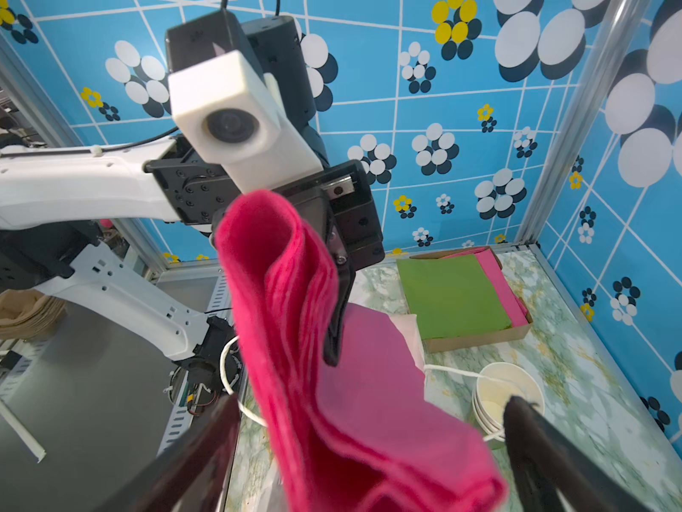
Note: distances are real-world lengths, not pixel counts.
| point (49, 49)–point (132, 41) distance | 0.143 m |
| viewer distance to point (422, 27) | 0.481 m |
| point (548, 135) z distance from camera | 0.605 m |
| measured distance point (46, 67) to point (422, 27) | 0.666 m |
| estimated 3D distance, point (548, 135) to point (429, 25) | 0.360 m |
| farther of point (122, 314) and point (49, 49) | point (49, 49) |
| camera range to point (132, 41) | 0.514 m |
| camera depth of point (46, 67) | 0.542 m |
